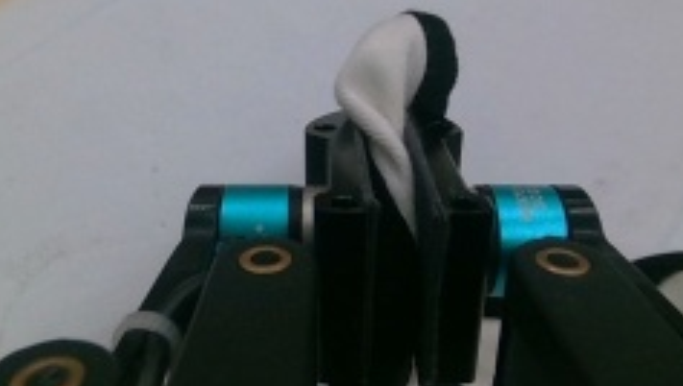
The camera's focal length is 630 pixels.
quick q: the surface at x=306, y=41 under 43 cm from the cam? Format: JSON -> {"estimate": true}
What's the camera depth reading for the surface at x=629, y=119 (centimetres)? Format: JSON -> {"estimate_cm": 19.0}
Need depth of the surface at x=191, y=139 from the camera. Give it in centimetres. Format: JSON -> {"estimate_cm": 18.3}
